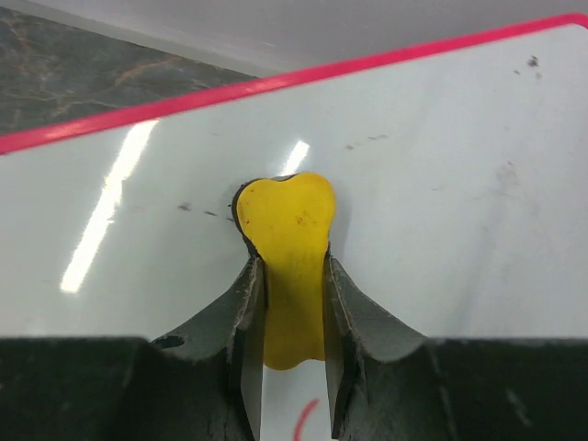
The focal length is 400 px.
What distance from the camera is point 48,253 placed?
15.3 cm

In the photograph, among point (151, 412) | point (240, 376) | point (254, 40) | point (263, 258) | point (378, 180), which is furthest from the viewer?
point (254, 40)

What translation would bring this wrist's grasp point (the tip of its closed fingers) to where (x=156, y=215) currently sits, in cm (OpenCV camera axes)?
(-5.4, -1.9, 0.5)

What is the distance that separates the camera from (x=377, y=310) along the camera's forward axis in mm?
93

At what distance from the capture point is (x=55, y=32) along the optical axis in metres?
0.439

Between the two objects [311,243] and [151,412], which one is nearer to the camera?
[151,412]

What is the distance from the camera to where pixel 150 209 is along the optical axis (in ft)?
0.504

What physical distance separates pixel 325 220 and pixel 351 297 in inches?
1.75

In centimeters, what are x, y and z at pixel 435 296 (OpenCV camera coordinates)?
(6.0, 3.2, 16.7)

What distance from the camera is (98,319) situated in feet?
0.526

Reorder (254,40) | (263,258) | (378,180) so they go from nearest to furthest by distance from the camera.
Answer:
(263,258) → (378,180) → (254,40)

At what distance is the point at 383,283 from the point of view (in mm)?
165

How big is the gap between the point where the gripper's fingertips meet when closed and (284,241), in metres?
0.014

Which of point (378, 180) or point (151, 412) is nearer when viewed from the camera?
point (151, 412)

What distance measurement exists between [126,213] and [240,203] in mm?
49

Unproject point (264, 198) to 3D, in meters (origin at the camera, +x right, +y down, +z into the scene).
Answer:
(-0.010, -0.007, 0.138)

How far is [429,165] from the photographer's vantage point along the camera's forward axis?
6.36 inches

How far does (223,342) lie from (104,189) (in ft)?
0.335

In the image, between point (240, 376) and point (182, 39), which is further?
point (182, 39)

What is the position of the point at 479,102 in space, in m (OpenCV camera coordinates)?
(0.076, -0.049, 0.161)

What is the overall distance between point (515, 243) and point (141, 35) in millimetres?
441

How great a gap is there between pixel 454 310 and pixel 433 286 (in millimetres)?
15

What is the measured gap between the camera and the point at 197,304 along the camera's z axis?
16.2 cm

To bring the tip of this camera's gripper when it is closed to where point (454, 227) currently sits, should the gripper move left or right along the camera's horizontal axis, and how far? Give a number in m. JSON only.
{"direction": "right", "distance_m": 0.067}

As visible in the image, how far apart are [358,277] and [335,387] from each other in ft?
0.237

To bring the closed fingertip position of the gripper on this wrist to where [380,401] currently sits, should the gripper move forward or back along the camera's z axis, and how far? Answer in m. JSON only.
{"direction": "back", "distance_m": 0.099}

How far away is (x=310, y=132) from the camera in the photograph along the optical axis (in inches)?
6.14
